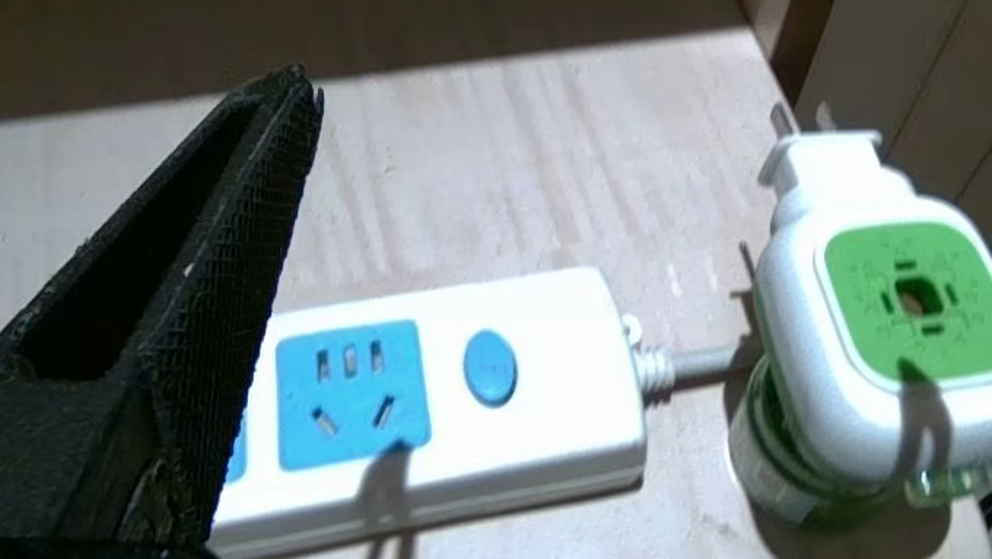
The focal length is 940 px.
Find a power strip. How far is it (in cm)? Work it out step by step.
Position in the image: (452, 403)
Edges: (393, 297), (435, 522)
Apparent span = √((435 - 393)² + (522 - 297)²) = 229 px
Real span ≈ 5.8 cm
Depth = focal length · real span / apparent span = 940 · 5.8 / 229 = 23.8 cm
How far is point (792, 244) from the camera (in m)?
0.204
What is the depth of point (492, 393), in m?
0.235
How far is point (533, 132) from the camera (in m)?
0.325
